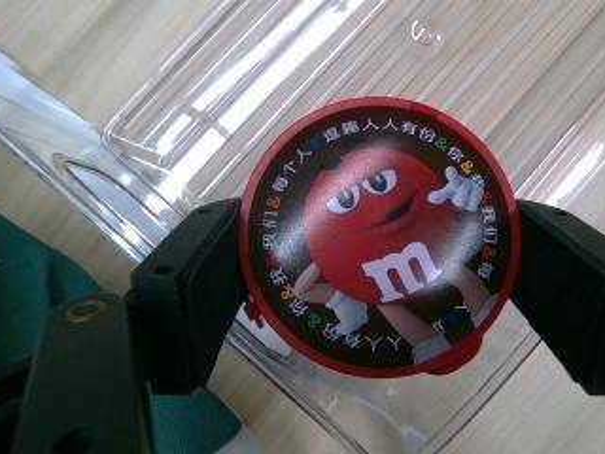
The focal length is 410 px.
width of the round red candy tin (centimeters):
6.3
